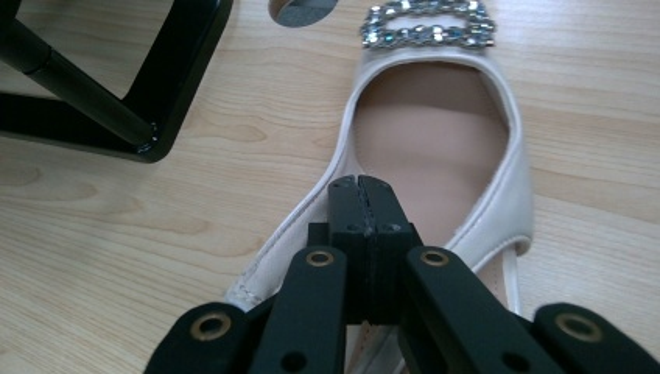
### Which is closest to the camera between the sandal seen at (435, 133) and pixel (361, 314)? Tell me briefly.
pixel (361, 314)

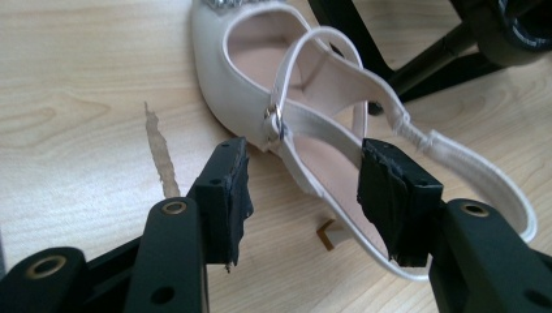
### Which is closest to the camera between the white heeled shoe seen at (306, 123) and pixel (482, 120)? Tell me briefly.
the white heeled shoe seen at (306, 123)

